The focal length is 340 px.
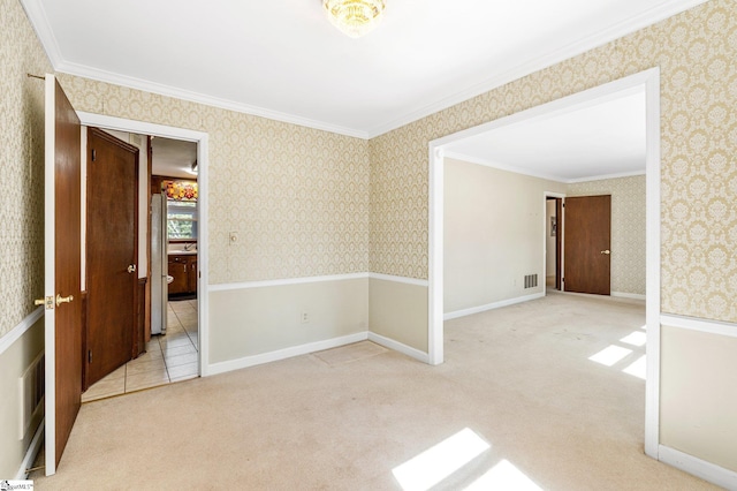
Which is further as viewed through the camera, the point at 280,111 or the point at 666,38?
the point at 280,111

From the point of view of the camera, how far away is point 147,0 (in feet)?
6.33

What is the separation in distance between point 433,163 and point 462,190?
2.27 meters

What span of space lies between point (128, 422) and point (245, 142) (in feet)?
8.48

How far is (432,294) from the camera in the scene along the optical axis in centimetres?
353

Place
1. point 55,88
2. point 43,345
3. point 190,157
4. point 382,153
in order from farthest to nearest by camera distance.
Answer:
point 190,157 → point 382,153 → point 43,345 → point 55,88

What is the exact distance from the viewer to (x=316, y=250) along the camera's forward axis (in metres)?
4.00

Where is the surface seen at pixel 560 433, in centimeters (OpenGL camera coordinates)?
(129, -127, -230)

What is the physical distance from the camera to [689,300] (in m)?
1.92

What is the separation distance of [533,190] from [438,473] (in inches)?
253

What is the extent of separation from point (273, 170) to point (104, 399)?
2515mm

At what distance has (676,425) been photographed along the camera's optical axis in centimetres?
196

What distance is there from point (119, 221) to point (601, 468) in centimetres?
439

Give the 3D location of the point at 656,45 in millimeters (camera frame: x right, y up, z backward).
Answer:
(1688, 1169, -2002)

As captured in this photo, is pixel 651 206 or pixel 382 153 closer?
pixel 651 206

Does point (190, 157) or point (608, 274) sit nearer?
point (190, 157)

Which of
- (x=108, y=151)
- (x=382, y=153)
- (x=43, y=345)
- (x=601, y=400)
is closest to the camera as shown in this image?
(x=43, y=345)

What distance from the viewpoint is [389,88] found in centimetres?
309

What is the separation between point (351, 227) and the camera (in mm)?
4273

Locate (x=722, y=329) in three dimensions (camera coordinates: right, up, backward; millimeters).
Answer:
(1872, -441, -1809)

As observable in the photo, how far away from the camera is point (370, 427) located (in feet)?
7.82

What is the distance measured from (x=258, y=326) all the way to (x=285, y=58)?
2.53 metres

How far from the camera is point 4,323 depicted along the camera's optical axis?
1.61 meters
